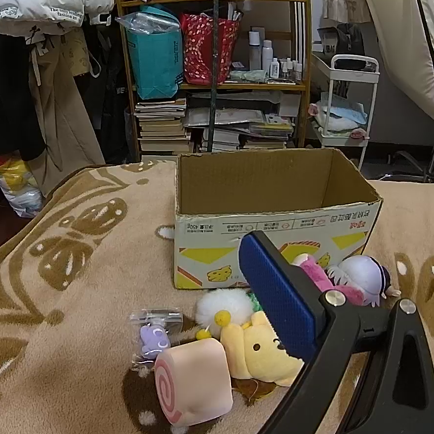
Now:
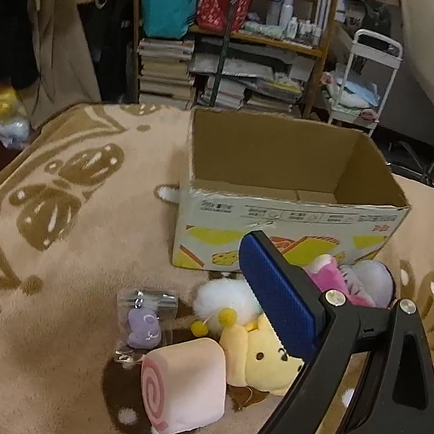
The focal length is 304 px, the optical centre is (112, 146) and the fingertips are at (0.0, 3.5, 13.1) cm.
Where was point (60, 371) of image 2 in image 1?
[84, 385]
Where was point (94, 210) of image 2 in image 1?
[104, 253]
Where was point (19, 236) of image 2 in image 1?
[41, 280]
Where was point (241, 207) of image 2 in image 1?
[219, 225]
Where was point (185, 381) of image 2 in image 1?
[191, 374]
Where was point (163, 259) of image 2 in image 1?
[167, 284]
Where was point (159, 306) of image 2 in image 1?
[167, 322]
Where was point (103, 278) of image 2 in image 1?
[116, 305]
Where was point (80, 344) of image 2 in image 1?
[100, 360]
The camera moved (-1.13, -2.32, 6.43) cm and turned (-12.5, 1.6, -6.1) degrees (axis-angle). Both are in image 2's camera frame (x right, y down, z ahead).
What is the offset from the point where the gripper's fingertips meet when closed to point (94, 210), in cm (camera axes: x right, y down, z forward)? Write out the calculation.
Match in image 1: (104, 253)
Lens distortion: too large to triangulate
Depth by eye ≈ 36.5 cm
Right of the camera ≈ -2.1 cm
Down from the camera ≈ 7.9 cm
From the fingertips = (right, down, depth) - fingertips = (-2.1, 7.9, 36.5) - (0.0, 3.5, 13.1) = (-2.1, 4.4, 23.4) cm
Between the fingers? no
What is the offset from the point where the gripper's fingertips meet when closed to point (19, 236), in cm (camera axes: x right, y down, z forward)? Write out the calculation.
Match in image 1: (41, 280)
Lens distortion: too large to triangulate
Depth by eye ≈ 34.4 cm
Right of the camera ≈ -11.2 cm
Down from the camera ≈ 10.9 cm
From the fingertips = (right, down, depth) - fingertips = (-11.2, 10.9, 34.4) - (0.0, 3.5, 13.1) = (-11.2, 7.4, 21.3) cm
Between the fingers? no
